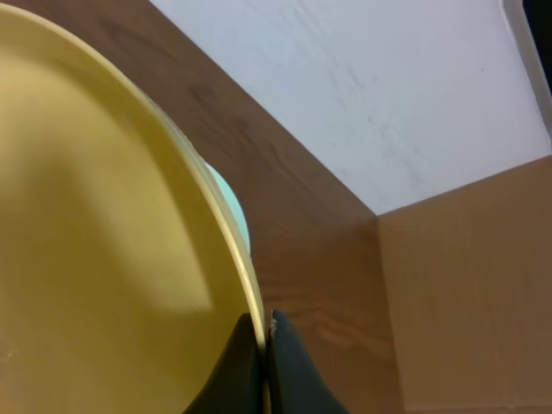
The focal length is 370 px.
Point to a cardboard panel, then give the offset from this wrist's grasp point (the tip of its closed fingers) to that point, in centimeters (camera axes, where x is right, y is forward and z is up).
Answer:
(510, 289), offset (41.0, 57.2, -10.8)

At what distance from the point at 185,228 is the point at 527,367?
0.693m

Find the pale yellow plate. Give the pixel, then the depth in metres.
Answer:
(62, 231), 0.110 metres

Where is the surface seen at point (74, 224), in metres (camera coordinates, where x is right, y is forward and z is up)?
(-0.061, 0.108, -0.005)

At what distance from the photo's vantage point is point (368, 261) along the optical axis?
77.4 centimetres

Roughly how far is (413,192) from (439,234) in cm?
10.9

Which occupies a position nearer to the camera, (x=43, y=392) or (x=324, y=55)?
(x=43, y=392)

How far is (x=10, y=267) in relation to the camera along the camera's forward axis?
0.119 metres

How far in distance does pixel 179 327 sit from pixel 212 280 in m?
0.020

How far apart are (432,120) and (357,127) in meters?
0.132

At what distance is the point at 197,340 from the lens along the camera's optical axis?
0.343ft

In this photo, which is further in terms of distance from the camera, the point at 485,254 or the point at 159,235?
the point at 485,254

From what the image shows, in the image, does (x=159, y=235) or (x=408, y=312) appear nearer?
(x=159, y=235)

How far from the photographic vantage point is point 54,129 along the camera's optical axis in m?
0.101

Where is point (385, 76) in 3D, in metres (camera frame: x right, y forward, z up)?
(0.175, 0.606, 0.209)

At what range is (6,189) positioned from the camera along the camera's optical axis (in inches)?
4.39

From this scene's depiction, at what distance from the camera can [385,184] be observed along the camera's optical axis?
0.827 m

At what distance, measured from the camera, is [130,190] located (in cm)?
9.9

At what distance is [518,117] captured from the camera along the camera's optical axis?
26.67 inches
